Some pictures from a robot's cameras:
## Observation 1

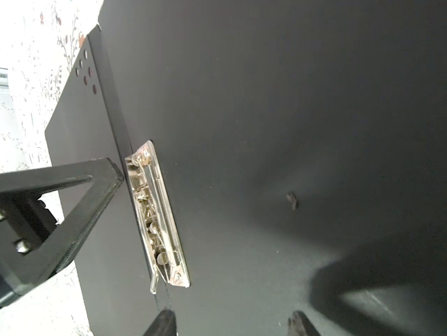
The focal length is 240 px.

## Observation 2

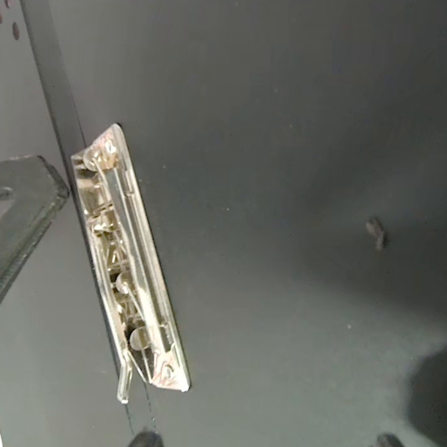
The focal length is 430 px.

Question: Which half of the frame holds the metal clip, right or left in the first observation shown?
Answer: Left.

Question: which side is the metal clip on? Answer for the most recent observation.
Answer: Left.

